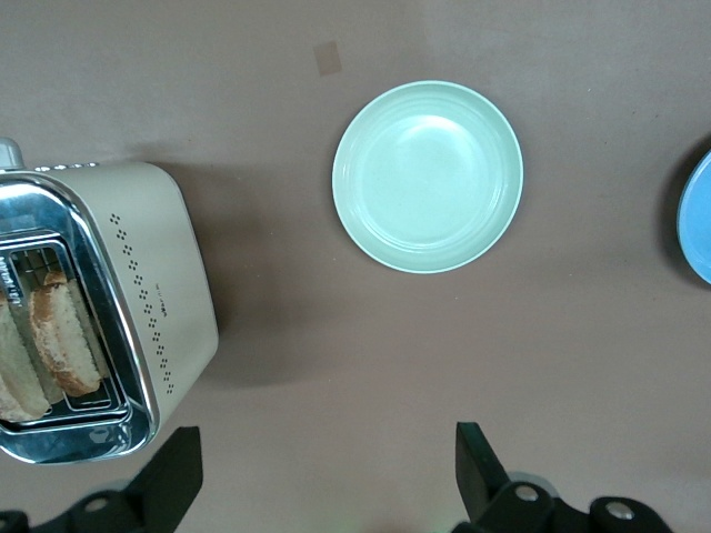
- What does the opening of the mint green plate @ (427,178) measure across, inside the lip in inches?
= 7.2
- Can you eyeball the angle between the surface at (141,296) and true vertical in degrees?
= 3
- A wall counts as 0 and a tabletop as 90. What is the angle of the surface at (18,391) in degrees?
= 7
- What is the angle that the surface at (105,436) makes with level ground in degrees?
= 3
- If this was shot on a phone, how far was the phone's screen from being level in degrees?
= 17
